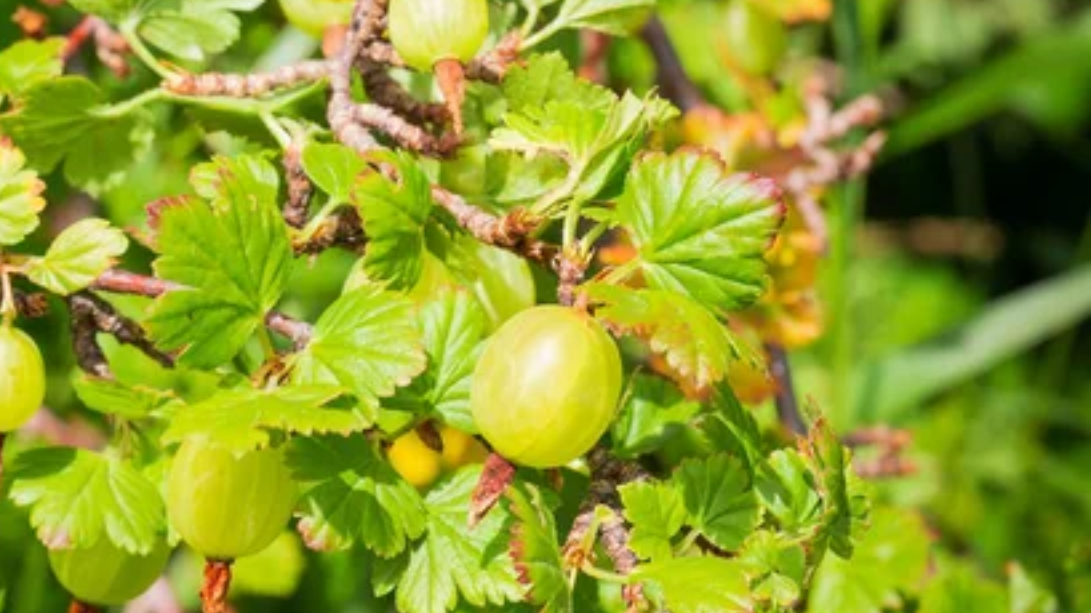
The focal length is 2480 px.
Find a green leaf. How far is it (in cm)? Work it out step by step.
Pixel: (220, 267)
Endpoints: (193, 363), (246, 166)
Span in the image = √((246 - 193)² + (363 - 166)²) = 204 px
True span ≈ 2.6 cm
Distance from the camera = focal length × true span / span in the image = 2480 × 2.6 / 204 = 31.6 cm
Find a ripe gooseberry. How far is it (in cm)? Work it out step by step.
Pixel: (548, 387)
Endpoints: (510, 459), (582, 313)
Span in the image = √((582 - 510)² + (459 - 313)²) = 163 px
True span ≈ 2.0 cm
Distance from the camera = focal length × true span / span in the image = 2480 × 2.0 / 163 = 30.4 cm
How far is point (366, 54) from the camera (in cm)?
35.1
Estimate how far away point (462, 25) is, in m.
0.330
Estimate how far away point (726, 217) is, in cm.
31.2
